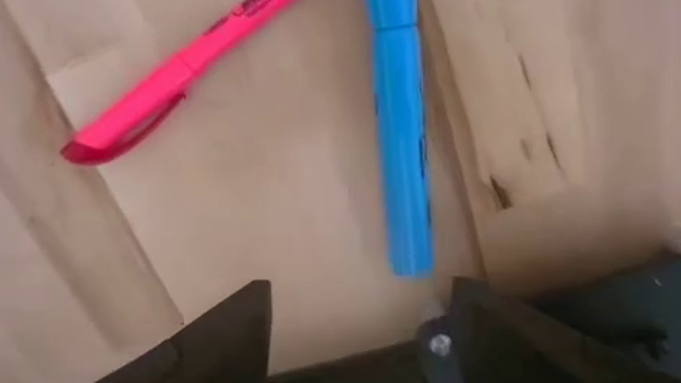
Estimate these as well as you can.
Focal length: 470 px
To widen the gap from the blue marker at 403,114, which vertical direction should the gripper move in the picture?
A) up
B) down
B

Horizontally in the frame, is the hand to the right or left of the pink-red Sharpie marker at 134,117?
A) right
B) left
A

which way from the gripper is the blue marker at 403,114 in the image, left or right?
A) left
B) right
B

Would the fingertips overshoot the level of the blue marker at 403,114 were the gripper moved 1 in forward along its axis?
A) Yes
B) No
B

